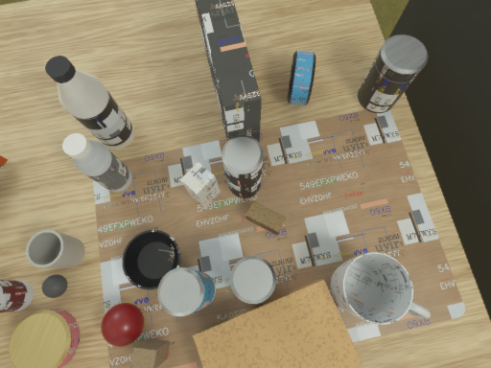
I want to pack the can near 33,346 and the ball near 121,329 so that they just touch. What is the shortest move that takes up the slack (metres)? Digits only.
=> 0.044
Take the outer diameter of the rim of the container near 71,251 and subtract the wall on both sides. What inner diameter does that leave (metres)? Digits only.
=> 0.045
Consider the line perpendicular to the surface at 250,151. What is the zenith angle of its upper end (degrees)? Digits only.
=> 0
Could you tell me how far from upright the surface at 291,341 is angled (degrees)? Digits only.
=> 90
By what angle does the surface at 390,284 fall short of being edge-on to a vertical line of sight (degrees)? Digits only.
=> 4
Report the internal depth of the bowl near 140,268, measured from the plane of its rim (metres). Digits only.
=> 0.023
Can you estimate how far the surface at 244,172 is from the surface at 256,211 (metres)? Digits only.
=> 0.103
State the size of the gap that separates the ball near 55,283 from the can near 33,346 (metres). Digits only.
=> 0.015
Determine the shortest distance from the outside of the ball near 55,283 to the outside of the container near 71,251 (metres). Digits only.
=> 0.009
